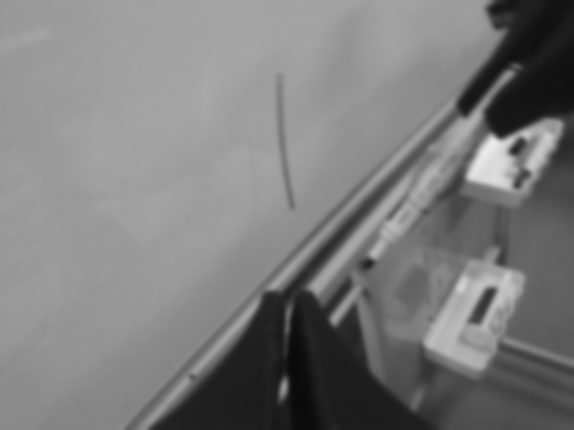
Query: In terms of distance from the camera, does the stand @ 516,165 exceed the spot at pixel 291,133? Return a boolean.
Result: True
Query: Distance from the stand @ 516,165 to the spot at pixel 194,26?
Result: Best guess: 19.7 inches.
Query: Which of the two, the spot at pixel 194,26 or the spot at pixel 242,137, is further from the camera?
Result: The spot at pixel 242,137 is the farther one.
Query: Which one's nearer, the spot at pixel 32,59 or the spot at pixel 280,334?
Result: The spot at pixel 280,334 is nearer.
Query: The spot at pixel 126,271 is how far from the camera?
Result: It's about 8.3 inches away.
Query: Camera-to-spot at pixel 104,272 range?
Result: The depth is 8.0 inches.
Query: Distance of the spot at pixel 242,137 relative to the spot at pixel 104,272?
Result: It comes to 4.1 inches.
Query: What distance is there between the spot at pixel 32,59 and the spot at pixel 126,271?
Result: roughly 4.0 inches
